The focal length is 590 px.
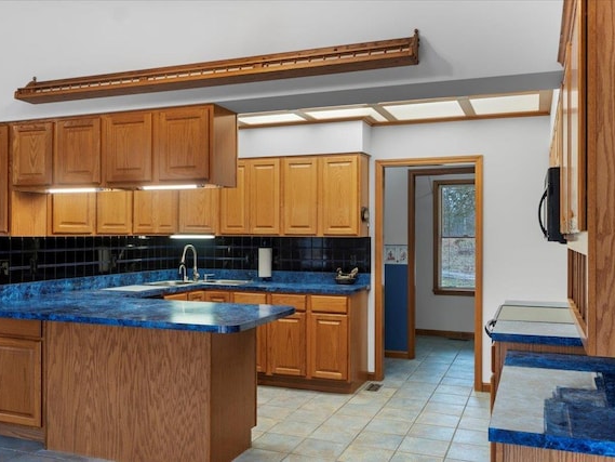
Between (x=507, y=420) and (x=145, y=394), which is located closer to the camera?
(x=507, y=420)

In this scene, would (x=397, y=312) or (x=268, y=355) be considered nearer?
(x=268, y=355)

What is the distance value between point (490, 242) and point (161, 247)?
128 inches

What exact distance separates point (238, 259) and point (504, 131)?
286 cm

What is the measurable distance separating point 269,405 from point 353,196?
193 centimetres

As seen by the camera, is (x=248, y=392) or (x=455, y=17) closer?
(x=455, y=17)

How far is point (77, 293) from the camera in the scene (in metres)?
4.53

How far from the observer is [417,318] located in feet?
26.0

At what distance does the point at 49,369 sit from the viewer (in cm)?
366

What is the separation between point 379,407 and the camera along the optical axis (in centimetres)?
469

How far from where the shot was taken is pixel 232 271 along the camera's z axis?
6159mm

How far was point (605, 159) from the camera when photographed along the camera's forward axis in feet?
4.92

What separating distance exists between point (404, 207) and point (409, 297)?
1020 mm

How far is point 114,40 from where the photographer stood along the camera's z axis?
11.3ft

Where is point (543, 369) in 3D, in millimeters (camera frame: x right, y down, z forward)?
(932, 547, 2355)

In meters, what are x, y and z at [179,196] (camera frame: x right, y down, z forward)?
(-1.26, -0.34, 5.80)

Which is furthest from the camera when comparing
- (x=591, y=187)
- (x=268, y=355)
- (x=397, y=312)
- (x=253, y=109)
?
(x=397, y=312)

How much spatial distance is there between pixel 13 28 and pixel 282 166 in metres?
2.53

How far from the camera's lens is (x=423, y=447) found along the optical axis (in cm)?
380

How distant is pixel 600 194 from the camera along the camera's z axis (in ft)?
4.93

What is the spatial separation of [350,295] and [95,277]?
7.25 feet

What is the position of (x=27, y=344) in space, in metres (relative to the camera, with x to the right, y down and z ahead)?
(-1.78, 0.72, 3.72)

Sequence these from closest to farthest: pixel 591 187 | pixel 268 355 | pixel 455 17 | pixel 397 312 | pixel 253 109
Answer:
pixel 591 187 < pixel 455 17 < pixel 253 109 < pixel 268 355 < pixel 397 312
